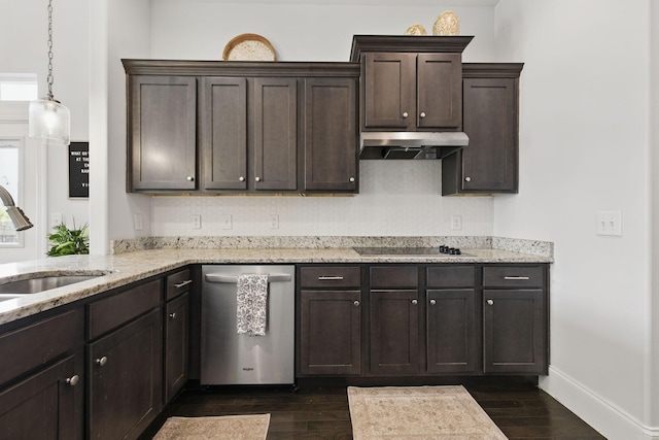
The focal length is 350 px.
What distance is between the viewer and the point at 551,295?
8.18 feet

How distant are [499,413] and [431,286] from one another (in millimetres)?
878

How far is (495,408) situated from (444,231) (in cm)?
147

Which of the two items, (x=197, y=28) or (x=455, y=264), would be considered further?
(x=197, y=28)

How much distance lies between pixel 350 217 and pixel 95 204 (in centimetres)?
200

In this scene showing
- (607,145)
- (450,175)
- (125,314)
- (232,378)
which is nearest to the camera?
(125,314)

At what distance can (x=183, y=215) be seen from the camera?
3162 millimetres

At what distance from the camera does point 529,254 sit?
8.75 ft

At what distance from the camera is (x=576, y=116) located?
87.9 inches

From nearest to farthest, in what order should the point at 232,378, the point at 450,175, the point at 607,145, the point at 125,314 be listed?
the point at 125,314 < the point at 607,145 < the point at 232,378 < the point at 450,175

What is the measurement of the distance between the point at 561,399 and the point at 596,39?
2.29 m

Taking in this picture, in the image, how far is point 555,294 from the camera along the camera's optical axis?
2453 millimetres

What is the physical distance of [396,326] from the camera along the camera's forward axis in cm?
250

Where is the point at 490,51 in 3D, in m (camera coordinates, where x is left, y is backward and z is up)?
(-1.51, -3.26, 1.58)

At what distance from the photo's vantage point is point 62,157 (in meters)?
3.28

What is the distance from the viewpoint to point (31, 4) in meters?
3.27

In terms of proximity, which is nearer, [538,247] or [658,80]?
[658,80]

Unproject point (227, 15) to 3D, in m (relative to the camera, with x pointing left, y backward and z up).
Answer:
(0.93, -3.17, 1.85)

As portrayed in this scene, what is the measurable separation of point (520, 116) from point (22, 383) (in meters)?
3.33

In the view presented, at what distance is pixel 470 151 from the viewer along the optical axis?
283 cm

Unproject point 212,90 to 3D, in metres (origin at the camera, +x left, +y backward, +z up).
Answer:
(0.94, -2.80, 1.04)

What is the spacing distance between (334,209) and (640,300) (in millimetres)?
2158
